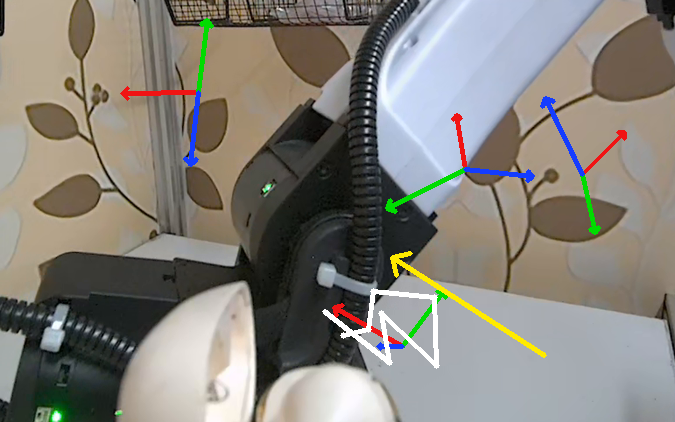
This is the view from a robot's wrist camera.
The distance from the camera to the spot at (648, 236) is 69 centimeters.
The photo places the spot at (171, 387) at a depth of 8 centimeters.
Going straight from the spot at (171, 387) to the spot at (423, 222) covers 17 centimeters.
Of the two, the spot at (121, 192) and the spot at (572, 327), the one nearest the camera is the spot at (572, 327).
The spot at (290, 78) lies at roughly 83 centimeters from the camera.
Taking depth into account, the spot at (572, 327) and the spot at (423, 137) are 48 centimeters apart.
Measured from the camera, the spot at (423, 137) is 23 centimeters away.
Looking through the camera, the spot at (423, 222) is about 23 centimeters away.
